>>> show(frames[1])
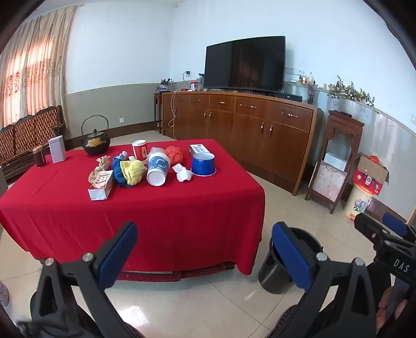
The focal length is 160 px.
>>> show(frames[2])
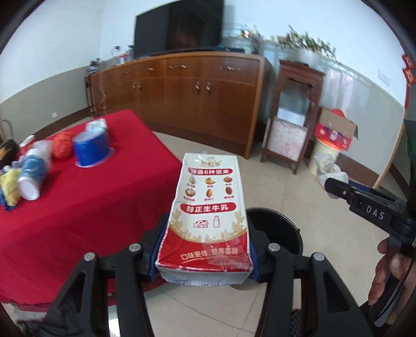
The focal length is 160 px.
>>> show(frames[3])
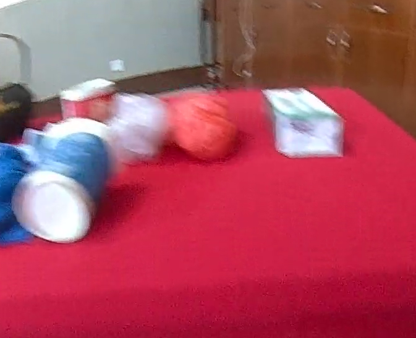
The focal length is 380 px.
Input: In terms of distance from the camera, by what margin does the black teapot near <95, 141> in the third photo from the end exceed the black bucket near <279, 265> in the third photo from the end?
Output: around 0.165 m
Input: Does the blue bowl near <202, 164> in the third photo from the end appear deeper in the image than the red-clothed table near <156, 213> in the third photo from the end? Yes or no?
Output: yes
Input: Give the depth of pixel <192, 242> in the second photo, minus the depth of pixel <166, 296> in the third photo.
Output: -0.116 m
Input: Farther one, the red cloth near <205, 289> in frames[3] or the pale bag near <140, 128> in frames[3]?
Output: the pale bag
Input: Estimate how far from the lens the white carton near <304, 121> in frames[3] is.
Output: around 0.340 m
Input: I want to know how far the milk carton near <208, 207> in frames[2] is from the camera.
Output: around 0.101 m
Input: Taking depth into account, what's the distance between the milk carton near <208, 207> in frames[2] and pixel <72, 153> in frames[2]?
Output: around 0.372 m
